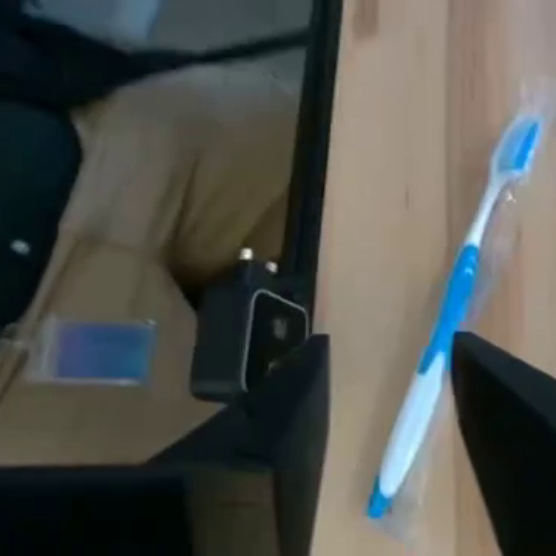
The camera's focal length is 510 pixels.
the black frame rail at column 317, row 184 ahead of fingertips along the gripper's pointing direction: 16.7 cm
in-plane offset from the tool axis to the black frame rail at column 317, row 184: left: 2.9 cm, up: 0.7 cm
